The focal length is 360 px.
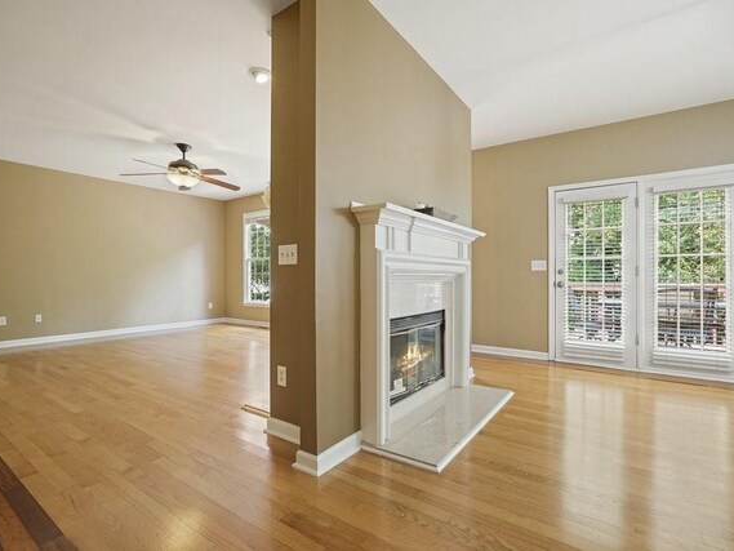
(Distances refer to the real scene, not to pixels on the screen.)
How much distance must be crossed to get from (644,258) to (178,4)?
4.70 metres

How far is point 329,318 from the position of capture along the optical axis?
2002mm

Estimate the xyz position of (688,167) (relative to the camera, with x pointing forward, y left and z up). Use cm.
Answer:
(362, -328, 110)

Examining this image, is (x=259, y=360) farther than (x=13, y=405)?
Yes

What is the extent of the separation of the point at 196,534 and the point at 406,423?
1358 mm

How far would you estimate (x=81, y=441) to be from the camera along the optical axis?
226 centimetres

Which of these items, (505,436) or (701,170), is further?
(701,170)

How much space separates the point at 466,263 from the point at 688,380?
2588 millimetres

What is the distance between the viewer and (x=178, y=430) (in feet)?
7.94

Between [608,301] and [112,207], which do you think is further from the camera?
[112,207]

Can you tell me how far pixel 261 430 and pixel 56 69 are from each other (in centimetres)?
340

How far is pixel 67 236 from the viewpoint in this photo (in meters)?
5.86

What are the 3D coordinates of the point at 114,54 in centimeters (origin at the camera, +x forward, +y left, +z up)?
(286, 198, 173)

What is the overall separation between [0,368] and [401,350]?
4.62 m

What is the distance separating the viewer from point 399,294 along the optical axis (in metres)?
2.51

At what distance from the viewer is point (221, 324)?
7766 millimetres

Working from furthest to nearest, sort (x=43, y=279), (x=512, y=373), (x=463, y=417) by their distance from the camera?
(x=43, y=279)
(x=512, y=373)
(x=463, y=417)

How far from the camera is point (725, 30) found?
2548mm

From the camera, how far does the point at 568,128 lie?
4163mm

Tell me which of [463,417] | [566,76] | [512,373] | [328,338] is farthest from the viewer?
[512,373]

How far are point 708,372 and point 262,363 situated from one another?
4.66m

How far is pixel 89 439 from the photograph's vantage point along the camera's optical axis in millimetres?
2292

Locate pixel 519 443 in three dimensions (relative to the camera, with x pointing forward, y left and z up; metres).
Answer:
(2.19, -0.93, -1.03)
